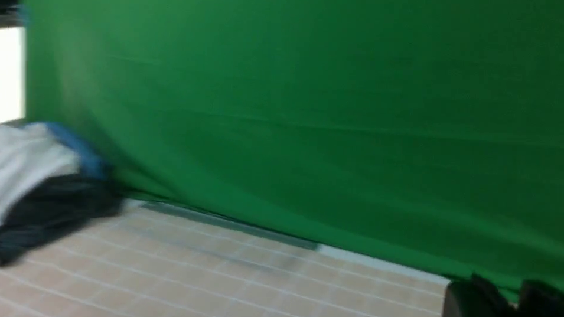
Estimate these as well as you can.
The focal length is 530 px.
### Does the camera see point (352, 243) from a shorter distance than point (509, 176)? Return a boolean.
false

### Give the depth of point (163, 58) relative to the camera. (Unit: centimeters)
I'd say 77.0 cm.

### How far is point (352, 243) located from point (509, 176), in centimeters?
They're about 22.3 cm apart.

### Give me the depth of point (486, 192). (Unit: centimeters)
About 62.4 cm from the camera.

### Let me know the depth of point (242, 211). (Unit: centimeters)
Somewhere near 78.8 cm.

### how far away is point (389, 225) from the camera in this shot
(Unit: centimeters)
Roughly 69.4 cm from the viewpoint.

